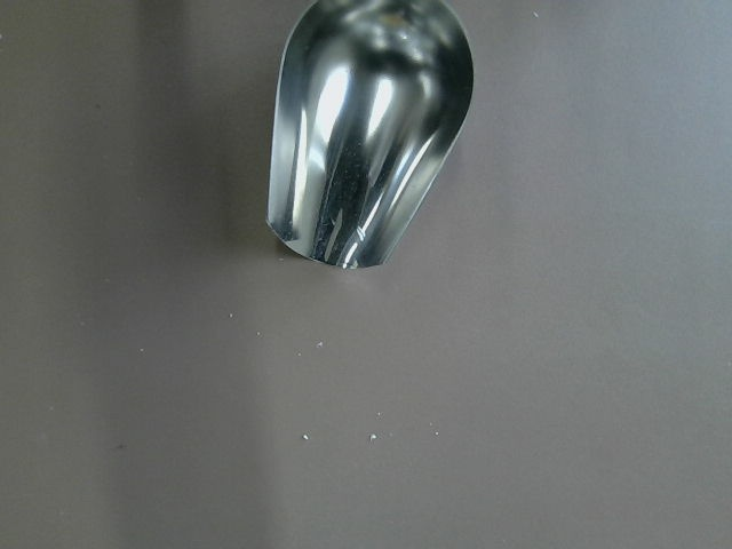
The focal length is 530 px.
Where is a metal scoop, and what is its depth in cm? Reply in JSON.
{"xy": [374, 92], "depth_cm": 28.3}
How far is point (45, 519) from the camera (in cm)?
30.5
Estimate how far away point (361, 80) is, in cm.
28.1
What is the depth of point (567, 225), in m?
0.312
